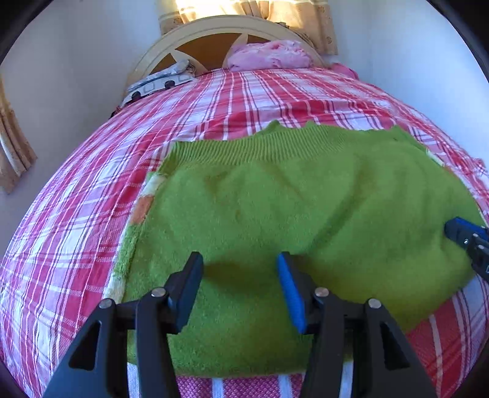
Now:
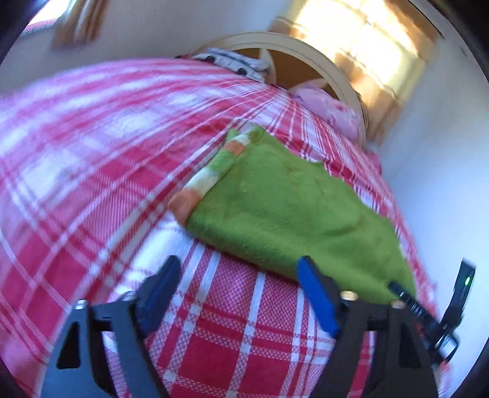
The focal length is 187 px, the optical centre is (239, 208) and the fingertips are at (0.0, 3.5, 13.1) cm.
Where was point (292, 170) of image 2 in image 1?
[224, 175]
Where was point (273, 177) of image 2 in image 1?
[196, 213]
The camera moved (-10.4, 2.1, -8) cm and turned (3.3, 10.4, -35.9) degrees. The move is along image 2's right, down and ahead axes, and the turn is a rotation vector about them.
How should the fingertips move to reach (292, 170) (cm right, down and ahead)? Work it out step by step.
Same point in image 1: (224, 175)
Lens distortion: small
Corrected for the turn = (224, 175) rotated by (-3.3, -10.4, 35.9) degrees = (211, 172)
Shift in x = 211 - 292 = -81 px
Pixels from centre = 211 - 239 = -28 px
Depth = (focal length * move right - pixels from centre * move ahead) / shift = (187 * (-10.4) - (-28) * (-8)) / (-81) = (-1944.8 - 224) / (-81) = -2168.8 / (-81) = 26.8 cm
Right of the camera ≈ 8.0 cm
Down from the camera ≈ -5.7 cm
From the fingertips = (right, down, depth) - fingertips = (8.0, -5.7, 26.8) - (0.0, 3.5, 13.1) = (8.0, -9.2, 13.7) cm
Would closing now pinch that exact spot? no
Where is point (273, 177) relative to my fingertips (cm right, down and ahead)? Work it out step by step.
Same point in image 1: (196, 213)
Lens distortion: small
Corrected for the turn = (196, 213) rotated by (-3.3, -10.4, 35.9) degrees = (163, 185)
Shift in x = 163 - 273 = -110 px
Pixels from centre = 163 - 239 = -76 px
Depth = (focal length * move right - pixels from centre * move ahead) / shift = (187 * (-10.4) - (-76) * (-8)) / (-110) = (-1944.8 - 608) / (-110) = -2552.8 / (-110) = 23.2 cm
Right of the camera ≈ 4.4 cm
Down from the camera ≈ -3.9 cm
From the fingertips = (right, down, depth) - fingertips = (4.4, -3.9, 23.2) - (0.0, 3.5, 13.1) = (4.4, -7.4, 10.1) cm
Would closing now pinch that exact spot? no
